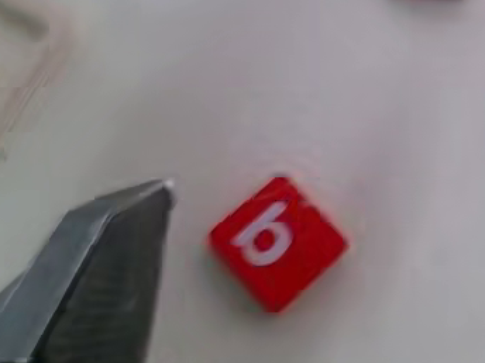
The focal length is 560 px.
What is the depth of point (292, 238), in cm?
16.7
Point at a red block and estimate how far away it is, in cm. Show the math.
Pixel: (278, 242)
Endpoints: (241, 205), (311, 280)
Size in pixels = √((311 - 241)² + (280 - 205)²) = 103 px
Physical size ≈ 3.1 cm
Depth = focal length · physical size / size in pixels = 560 · 3.1 / 103 = 16.9 cm
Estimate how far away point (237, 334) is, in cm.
16.3
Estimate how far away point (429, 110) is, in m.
0.20
